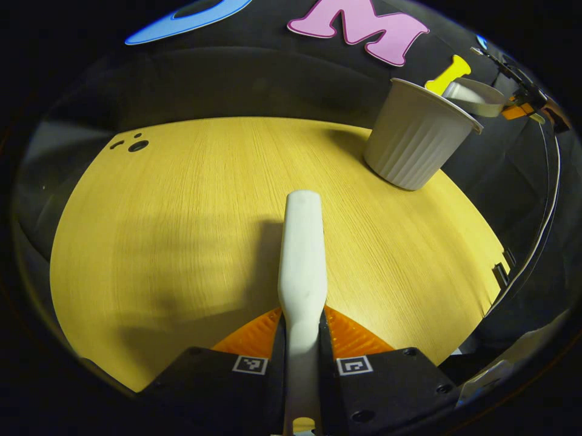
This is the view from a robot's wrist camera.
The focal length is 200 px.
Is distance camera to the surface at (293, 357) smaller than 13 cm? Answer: yes
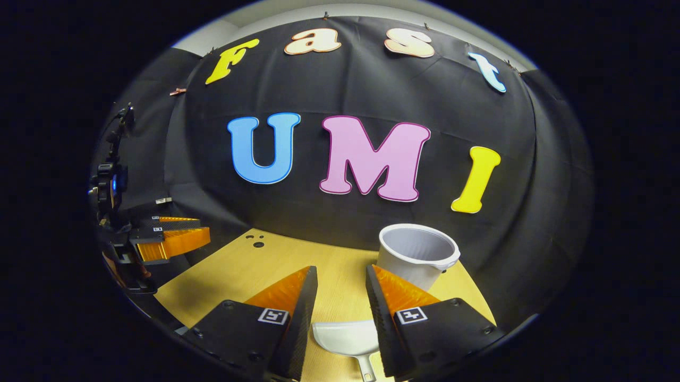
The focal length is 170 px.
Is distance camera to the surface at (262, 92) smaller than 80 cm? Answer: yes
